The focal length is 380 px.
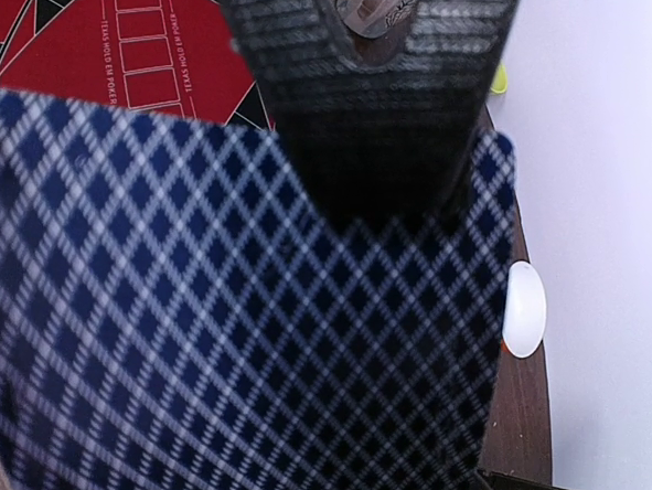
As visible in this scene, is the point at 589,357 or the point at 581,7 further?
the point at 589,357

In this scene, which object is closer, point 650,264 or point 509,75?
point 650,264

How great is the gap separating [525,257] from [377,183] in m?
0.569

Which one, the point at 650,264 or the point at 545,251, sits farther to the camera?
the point at 545,251

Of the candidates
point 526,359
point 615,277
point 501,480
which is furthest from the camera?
point 526,359

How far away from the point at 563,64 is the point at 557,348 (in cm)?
43.3

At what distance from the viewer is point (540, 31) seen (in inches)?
17.19

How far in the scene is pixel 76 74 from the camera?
244 millimetres

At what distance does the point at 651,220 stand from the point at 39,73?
0.693 m

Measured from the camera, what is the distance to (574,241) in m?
0.466

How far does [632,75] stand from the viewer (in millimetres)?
344

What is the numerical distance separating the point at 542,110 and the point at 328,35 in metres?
0.570

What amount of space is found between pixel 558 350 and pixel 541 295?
15.0cm

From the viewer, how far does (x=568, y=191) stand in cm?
46.2

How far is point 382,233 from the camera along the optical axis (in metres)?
0.049

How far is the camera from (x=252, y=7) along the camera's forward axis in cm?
3.3

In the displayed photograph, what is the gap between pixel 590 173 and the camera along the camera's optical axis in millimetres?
429

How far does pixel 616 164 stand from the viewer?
39.5 cm

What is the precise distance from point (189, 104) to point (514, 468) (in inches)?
24.93

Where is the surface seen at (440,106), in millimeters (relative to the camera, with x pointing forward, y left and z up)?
(33, -11, 13)

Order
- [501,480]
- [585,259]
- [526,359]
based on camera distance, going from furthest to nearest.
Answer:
1. [526,359]
2. [585,259]
3. [501,480]

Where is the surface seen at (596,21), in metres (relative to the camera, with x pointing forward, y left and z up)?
(0.362, -0.377, 0.312)

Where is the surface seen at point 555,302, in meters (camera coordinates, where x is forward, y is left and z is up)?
(0.501, -0.355, -0.090)
